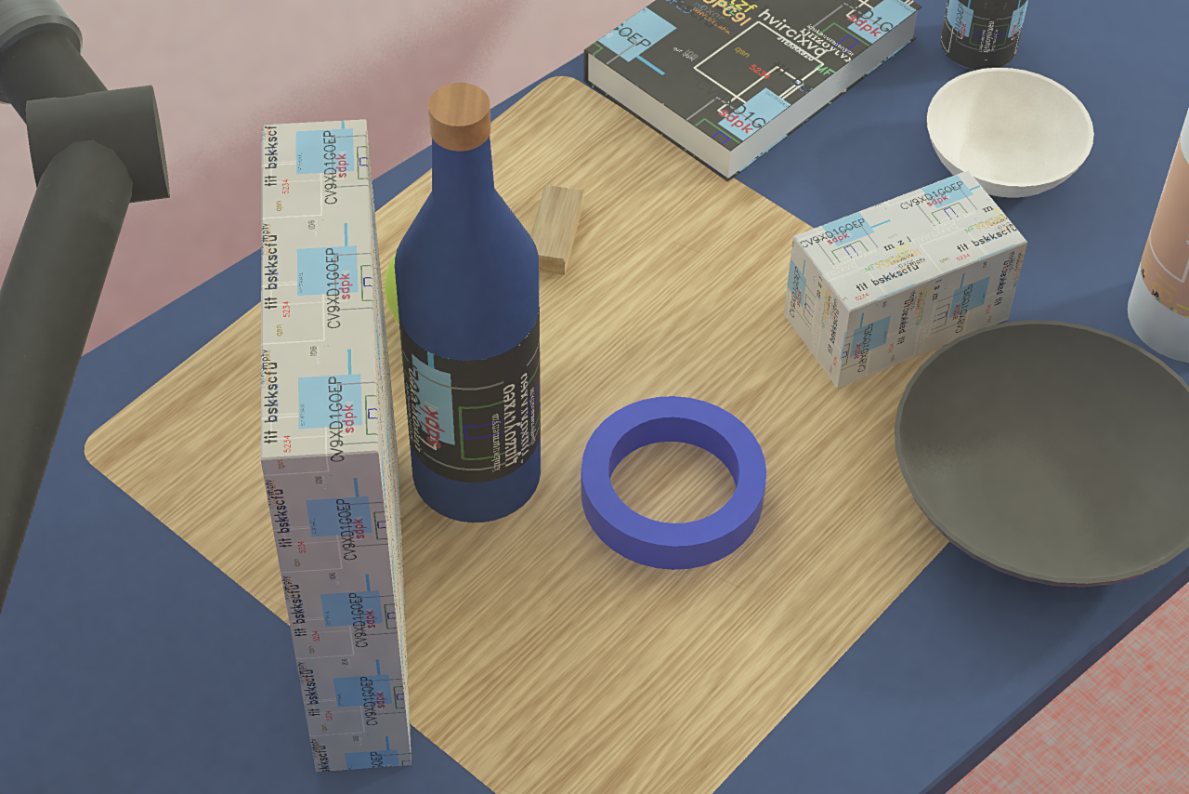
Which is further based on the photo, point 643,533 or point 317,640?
point 643,533

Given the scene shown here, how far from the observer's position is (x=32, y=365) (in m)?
1.026

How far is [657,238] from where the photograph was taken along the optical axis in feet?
4.695

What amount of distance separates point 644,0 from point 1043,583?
3.289 feet

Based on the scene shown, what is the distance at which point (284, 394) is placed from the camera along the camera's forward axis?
0.990m

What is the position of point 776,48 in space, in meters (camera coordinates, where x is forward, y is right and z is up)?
(1.498, 0.122, 0.234)

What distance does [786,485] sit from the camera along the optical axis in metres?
1.312

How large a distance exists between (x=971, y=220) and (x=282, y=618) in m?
0.474

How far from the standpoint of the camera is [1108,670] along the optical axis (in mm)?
2110

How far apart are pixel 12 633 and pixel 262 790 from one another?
0.177 metres

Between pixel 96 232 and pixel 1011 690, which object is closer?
pixel 96 232

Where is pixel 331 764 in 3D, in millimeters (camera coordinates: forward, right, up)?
(1186, -140, -196)

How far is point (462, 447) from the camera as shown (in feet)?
4.054

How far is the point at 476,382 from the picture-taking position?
1.190m

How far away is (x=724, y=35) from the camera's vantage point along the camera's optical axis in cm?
150.5

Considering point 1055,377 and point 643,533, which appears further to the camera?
point 1055,377

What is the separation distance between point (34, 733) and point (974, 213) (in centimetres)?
62.5
